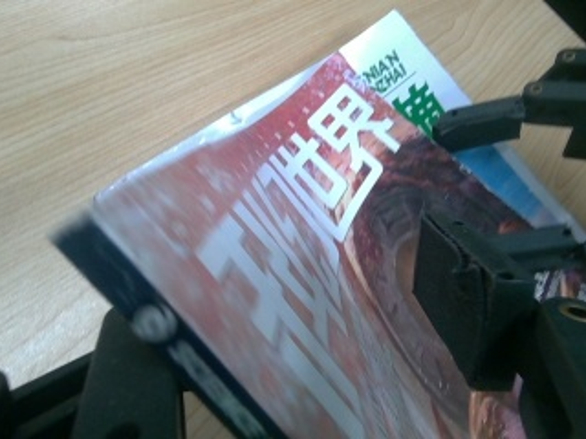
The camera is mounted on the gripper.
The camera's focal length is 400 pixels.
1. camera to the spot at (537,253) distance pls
around 15 centimeters
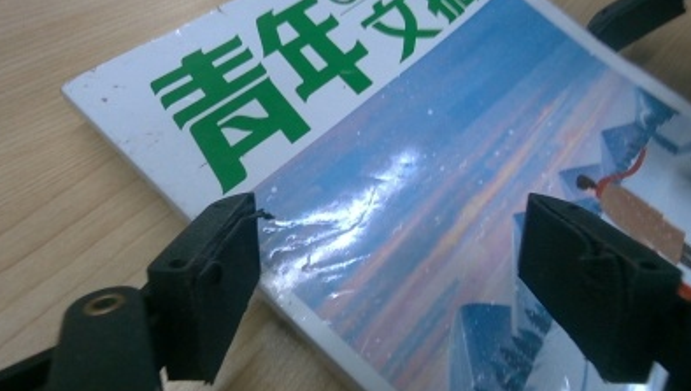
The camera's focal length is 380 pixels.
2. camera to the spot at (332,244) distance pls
around 11 centimeters
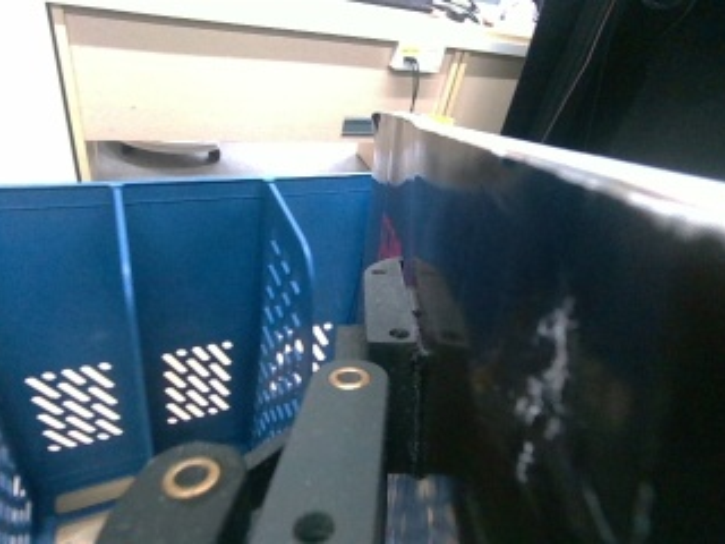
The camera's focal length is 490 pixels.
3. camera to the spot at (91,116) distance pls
around 133 centimeters
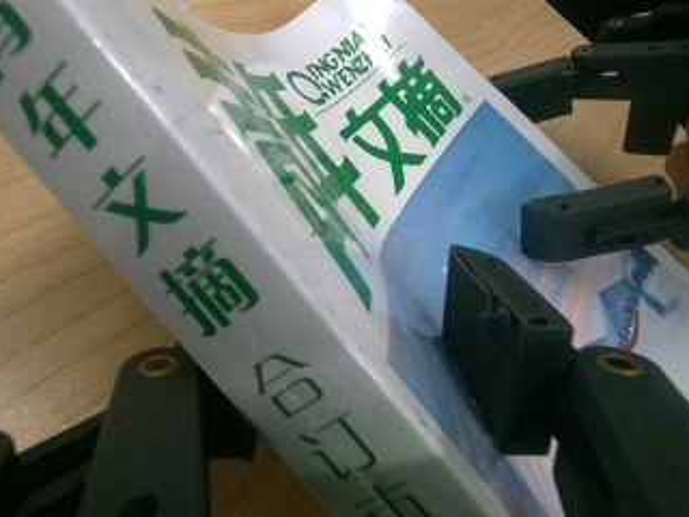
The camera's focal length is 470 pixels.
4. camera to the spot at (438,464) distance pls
around 6 centimeters
